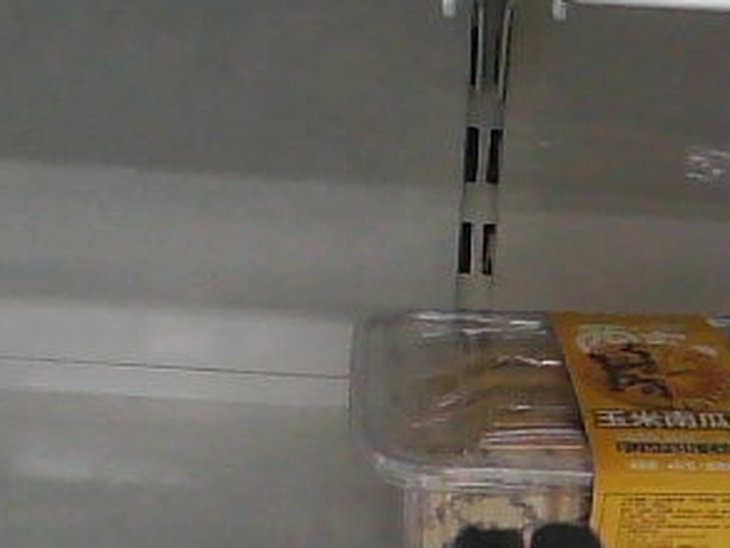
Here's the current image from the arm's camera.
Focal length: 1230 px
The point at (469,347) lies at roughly 524 millimetres from the camera.
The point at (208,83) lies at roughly 619 millimetres from the camera.
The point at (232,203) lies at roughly 639 millimetres from the camera.
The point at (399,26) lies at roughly 596 millimetres from the camera.
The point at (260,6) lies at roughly 602 millimetres from the camera.
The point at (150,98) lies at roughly 626 millimetres from the camera.
